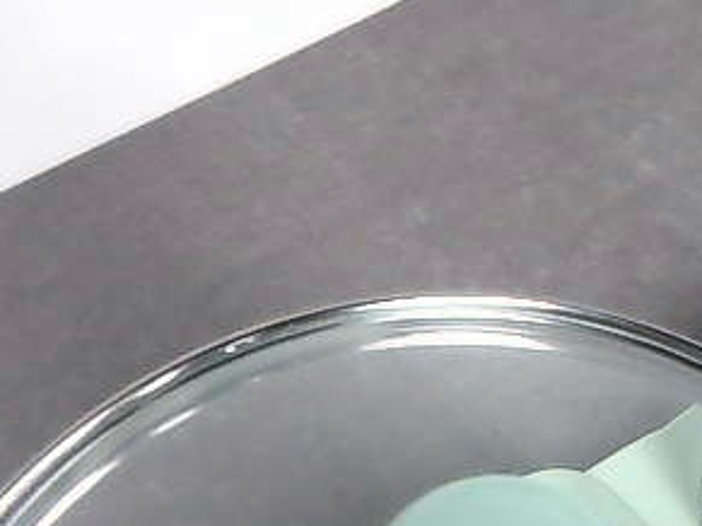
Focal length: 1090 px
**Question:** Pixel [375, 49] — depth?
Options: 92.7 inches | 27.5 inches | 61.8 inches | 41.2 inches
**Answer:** 27.5 inches

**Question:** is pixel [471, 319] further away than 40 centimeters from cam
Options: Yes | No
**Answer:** No

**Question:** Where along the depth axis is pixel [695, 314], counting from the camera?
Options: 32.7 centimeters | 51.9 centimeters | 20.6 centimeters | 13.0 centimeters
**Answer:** 51.9 centimeters

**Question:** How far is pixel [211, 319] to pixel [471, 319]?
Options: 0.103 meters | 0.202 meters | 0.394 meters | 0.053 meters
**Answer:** 0.394 meters

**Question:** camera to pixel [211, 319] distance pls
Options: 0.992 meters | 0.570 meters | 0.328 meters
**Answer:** 0.570 meters

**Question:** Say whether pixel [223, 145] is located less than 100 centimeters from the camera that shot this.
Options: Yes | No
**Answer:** Yes

